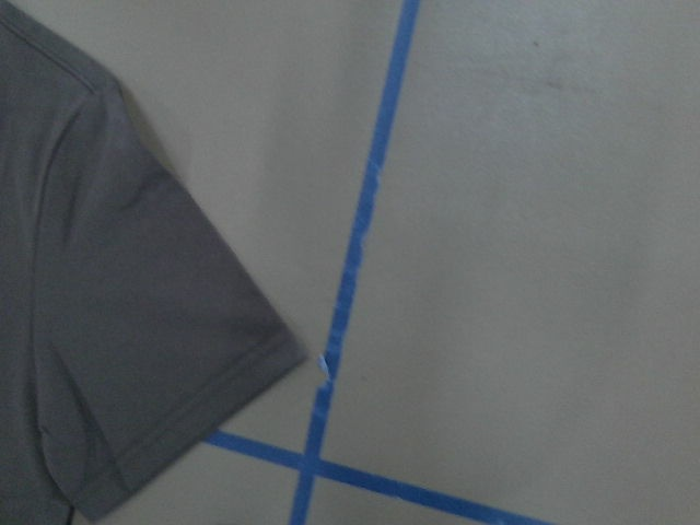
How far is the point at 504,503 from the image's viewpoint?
0.284m

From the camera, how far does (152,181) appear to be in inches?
12.56

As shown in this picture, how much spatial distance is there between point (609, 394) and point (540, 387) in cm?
3.7

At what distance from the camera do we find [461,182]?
11.54 inches

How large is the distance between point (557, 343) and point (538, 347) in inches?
0.40

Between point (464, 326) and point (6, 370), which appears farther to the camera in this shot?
point (6, 370)

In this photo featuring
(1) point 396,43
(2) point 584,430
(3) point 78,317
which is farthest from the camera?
(3) point 78,317

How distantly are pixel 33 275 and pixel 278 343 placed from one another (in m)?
0.169

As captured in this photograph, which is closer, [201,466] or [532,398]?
[532,398]

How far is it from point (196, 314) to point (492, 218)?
0.613 ft

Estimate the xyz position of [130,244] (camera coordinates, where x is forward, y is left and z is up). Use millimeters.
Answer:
(319, 139, 10)

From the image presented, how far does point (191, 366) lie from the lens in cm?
31.1

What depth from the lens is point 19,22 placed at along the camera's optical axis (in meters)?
0.336

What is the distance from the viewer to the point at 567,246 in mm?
284

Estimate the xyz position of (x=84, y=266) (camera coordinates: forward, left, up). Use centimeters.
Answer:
(32.3, 17.0, -0.3)

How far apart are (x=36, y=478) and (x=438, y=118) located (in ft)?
1.102

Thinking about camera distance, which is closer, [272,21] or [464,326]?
[464,326]

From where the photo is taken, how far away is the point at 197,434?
0.308 metres

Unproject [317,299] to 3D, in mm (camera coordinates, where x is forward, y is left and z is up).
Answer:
(302, 20, -23)

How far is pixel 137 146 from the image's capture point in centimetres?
32.1

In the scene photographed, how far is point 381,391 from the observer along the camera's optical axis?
0.967ft

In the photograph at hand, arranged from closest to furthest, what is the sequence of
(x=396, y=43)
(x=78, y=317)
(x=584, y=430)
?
(x=584, y=430) < (x=396, y=43) < (x=78, y=317)

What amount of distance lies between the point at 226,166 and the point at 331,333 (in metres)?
0.121
